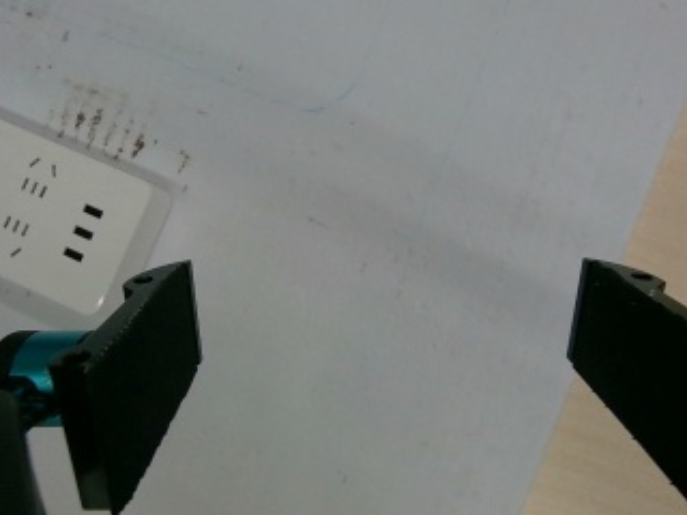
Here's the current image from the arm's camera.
> How far away from the viewer does pixel [11, 166] sit in m? A rough figure will do.
Estimated at 0.28 m.
> what depth is pixel [312, 179] at
Report lengths in m. A rough figure will do.
Looks like 0.30 m.
> how far between pixel [46, 196] and pixel [408, 337]
Report lengths in m. A rough figure will do.
Estimated: 0.23 m.
> What's the depth of pixel [288, 69] in this frame in m? A rough figure will do.
Maybe 0.30 m.
> Where along the depth axis is pixel [46, 196], counting from the camera in m? A rough figure will do.
Estimated at 0.27 m.
